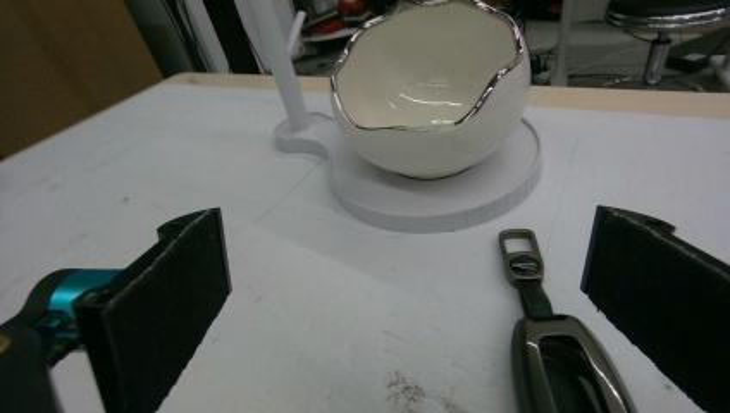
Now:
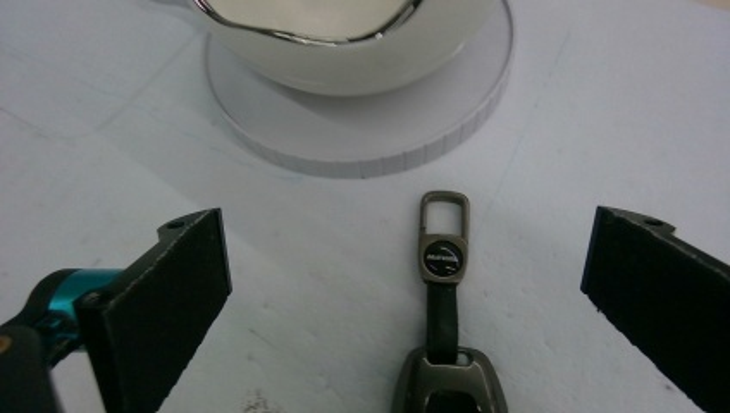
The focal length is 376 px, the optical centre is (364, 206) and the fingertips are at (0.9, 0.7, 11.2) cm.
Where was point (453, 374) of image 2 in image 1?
[554, 325]
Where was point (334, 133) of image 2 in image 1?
[427, 201]
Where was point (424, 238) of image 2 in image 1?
[507, 256]
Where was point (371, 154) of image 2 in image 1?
[457, 209]
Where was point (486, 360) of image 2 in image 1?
[577, 320]
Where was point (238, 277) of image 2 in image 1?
[368, 299]
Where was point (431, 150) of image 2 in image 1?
[498, 207]
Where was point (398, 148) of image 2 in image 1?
[476, 204]
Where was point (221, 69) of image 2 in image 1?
[340, 177]
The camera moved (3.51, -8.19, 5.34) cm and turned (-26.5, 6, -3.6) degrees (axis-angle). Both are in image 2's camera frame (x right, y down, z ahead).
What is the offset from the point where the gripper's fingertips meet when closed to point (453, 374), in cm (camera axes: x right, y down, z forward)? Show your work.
Same point in image 1: (554, 325)
Lens distortion: small
With the camera's turn undone = (554, 325) rotated by (26.5, -6, 3.6) degrees = (498, 155)
Parallax in y = 155 - 374 = -219 px
Pixels from centre = 155 - 206 = -51 px
Depth = (focal length · move down - pixels from centre · move ahead) / parallax = (376 · (-8.19) - (-51) · 5.34) / (-219) = (-3079.44 - (-272.34)) / (-219) = -2807.1 / (-219) = 12.8 cm
Right of the camera = (x - centre x) · depth / focal length = (453 - 364) · 12.8 / 376 = 3.0 cm
Down from the camera = (y - centre y) · depth / focal length = (374 - 206) · 12.8 / 376 = 5.7 cm
Offset = (right, down, depth) - fingertips = (3.0, 5.7, 12.8) - (0.9, 0.7, 11.2) = (2.1, 5.0, 1.6) cm
Between the fingers? no
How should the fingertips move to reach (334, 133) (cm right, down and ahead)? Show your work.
Same point in image 1: (427, 201)
Lens distortion: small
With the camera's turn undone = (427, 201) rotated by (26.5, -6, 3.6) degrees = (398, 17)
Parallax in y = 17 - 133 = -116 px
Pixels from centre = 17 - 206 = -189 px
Depth = (focal length · move down - pixels from centre · move ahead) / parallax = (376 · (-8.19) - (-189) · 5.34) / (-116) = (-3079.44 - (-1009.26)) / (-116) = -2070.18 / (-116) = 17.8 cm
Right of the camera = (x - centre x) · depth / focal length = (334 - 364) · 17.8 / 376 = -1.4 cm
Down from the camera = (y - centre y) · depth / focal length = (133 - 206) · 17.8 / 376 = -3.5 cm
Offset = (right, down, depth) - fingertips = (-1.4, -3.5, 17.8) - (0.9, 0.7, 11.2) = (-2.3, -4.2, 6.6) cm
Between the fingers? no
